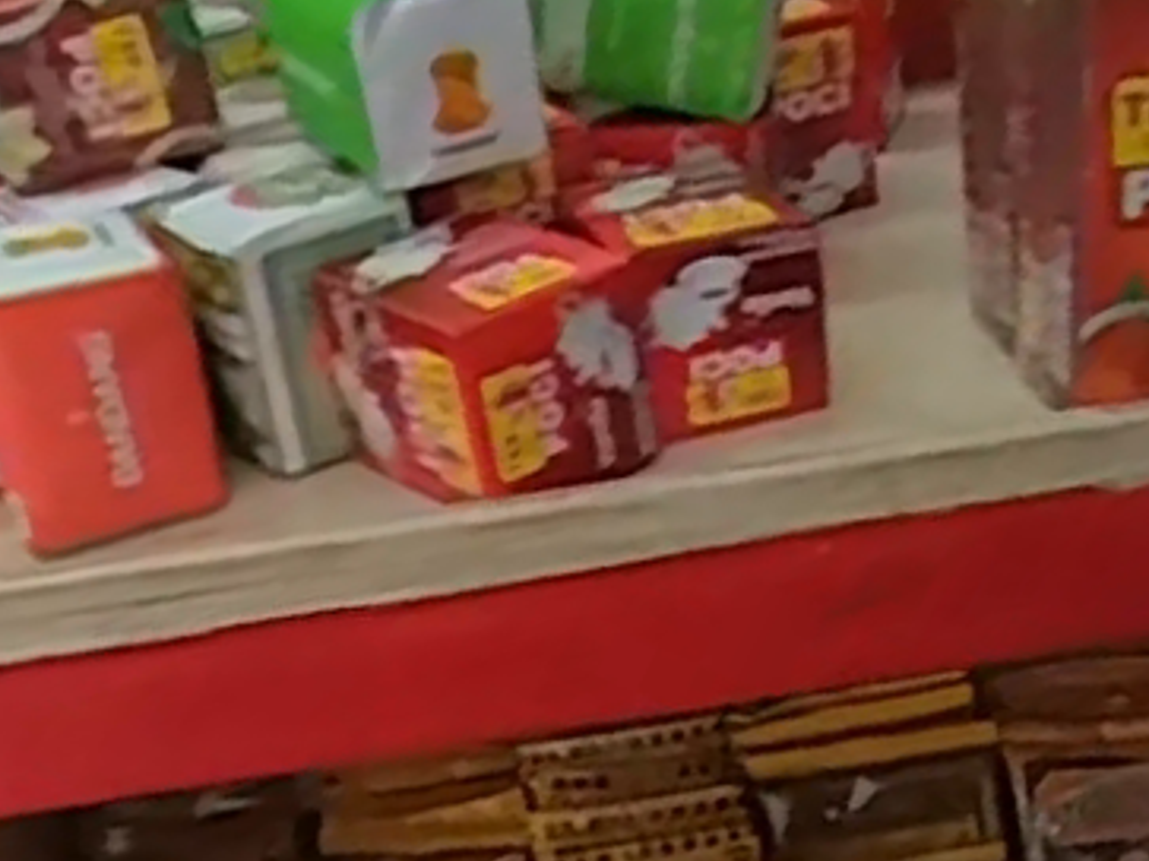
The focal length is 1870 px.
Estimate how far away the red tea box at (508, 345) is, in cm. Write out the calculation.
Opposite edges: (328, 361), (644, 361)
Actual size ~ 8.4 cm
Apparent size = 644 - 328 = 316 px
Depth = focal length * actual size / apparent size = 1870 * 8.4 / 316 = 49.7 cm
